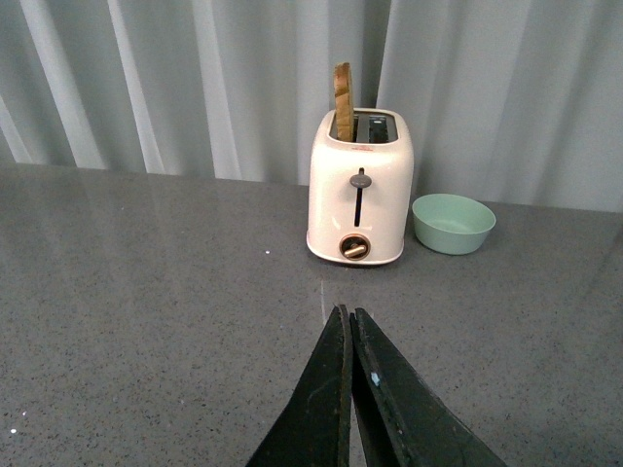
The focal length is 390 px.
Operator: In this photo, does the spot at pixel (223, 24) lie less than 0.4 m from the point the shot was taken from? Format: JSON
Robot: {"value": false}
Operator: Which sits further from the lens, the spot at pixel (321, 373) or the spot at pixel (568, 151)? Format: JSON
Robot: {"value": "spot at pixel (568, 151)"}
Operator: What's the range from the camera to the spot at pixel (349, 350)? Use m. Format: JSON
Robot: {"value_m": 0.080}
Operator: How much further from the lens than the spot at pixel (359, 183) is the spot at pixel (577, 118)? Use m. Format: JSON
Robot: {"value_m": 0.207}
